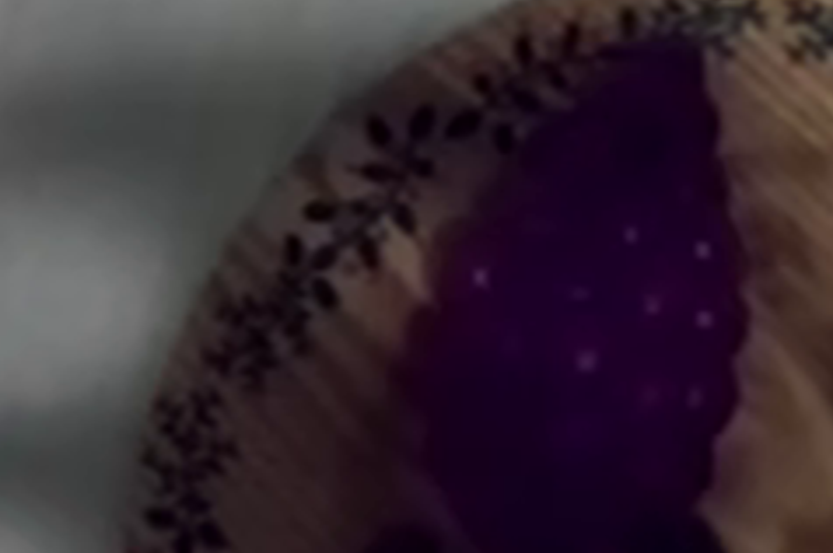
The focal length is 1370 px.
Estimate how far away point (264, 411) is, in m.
0.300
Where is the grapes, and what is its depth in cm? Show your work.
Pixel: (596, 313)
Opposite edges: (470, 539), (719, 130)
Apparent size = √((719 − 470)² + (539 − 130)²) = 479 px
Actual size ≈ 9.6 cm
Depth = focal length × actual size / apparent size = 1370 × 9.6 / 479 = 27.5 cm
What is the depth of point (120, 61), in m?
0.318
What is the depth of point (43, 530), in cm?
30.4
